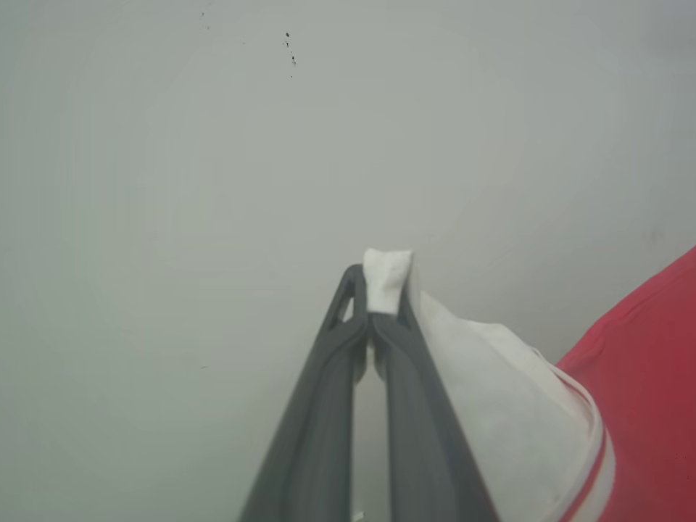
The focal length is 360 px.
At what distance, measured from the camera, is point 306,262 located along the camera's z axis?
1.580ft

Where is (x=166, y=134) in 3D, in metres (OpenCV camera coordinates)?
(-0.203, -0.143, 0.415)

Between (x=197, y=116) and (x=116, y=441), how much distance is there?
439 millimetres

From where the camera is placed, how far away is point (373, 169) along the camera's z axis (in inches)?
18.55

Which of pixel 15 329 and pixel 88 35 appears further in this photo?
pixel 15 329

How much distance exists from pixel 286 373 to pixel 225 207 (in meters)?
0.241

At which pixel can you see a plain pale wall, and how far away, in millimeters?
[138,182], 423 millimeters

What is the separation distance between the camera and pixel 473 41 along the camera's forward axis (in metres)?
0.455

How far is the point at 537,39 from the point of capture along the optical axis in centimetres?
46.9

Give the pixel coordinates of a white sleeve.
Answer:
(501, 405)

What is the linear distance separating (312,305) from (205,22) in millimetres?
358

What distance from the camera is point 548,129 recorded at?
510mm

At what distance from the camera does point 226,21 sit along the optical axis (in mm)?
398

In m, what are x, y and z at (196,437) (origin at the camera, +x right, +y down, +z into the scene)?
(-0.211, 0.247, 0.524)

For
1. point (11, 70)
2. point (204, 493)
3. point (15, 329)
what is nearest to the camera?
point (11, 70)

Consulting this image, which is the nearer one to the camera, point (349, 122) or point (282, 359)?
point (349, 122)

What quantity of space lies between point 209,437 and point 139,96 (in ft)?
1.475

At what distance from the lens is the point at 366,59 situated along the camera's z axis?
0.431 meters

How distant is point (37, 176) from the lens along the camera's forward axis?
404 millimetres
